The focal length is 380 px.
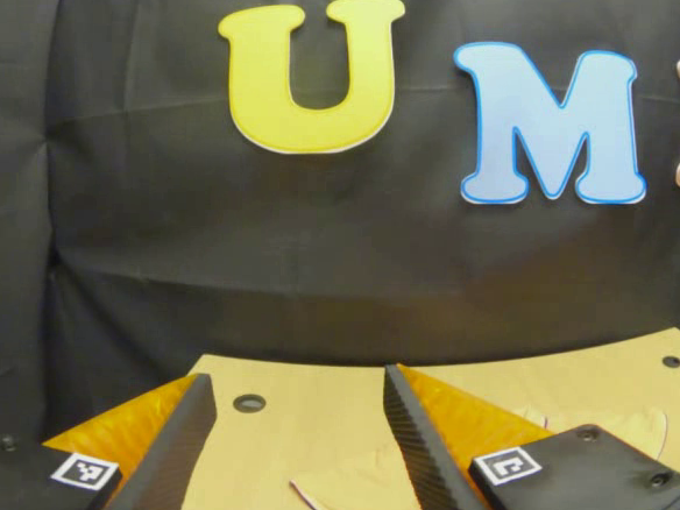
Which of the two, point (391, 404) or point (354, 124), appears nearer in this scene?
point (391, 404)

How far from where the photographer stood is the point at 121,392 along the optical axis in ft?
2.654

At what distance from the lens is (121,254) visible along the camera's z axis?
74.5cm

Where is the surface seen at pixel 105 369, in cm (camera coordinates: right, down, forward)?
(-59.5, 36.8, 79.7)

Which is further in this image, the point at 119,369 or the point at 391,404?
the point at 119,369

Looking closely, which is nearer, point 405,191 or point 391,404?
point 391,404

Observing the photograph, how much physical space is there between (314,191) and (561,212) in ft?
1.663

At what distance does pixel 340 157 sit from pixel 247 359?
0.521 m

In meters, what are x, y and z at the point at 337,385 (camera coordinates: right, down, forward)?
(0.000, 0.292, 0.689)

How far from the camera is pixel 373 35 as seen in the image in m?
0.626

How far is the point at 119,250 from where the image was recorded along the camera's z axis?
0.745 m

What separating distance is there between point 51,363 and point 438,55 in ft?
4.051

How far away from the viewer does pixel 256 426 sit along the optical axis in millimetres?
553

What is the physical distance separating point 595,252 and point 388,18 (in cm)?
71.0

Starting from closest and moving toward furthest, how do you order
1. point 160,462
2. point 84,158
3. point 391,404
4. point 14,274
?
point 160,462, point 391,404, point 14,274, point 84,158

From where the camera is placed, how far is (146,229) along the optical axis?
0.736m

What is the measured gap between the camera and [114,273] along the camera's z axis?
0.746m

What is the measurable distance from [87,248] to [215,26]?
678 mm

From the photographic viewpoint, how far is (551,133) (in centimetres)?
62.0

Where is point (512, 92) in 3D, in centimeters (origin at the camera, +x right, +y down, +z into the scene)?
(35.6, -34.7, 61.8)

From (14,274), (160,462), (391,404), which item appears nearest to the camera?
(160,462)

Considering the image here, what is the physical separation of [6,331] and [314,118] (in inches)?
34.45

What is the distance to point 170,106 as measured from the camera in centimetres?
69.1
